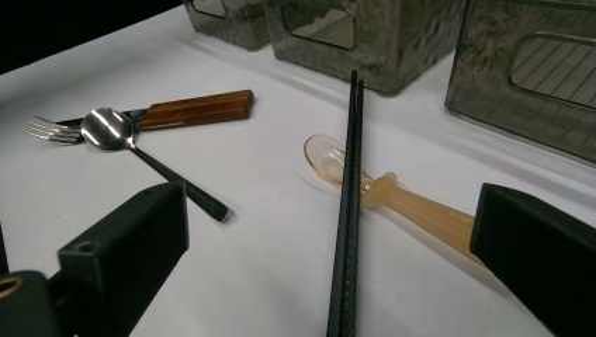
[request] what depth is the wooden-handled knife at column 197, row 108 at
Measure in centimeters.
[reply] approx. 26.1 cm
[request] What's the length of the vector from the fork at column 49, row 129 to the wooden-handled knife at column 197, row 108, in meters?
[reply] approx. 0.144 m
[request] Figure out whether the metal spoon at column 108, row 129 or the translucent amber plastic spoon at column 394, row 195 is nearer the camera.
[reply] the translucent amber plastic spoon
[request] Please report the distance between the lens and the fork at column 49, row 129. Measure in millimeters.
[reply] approx. 278 mm
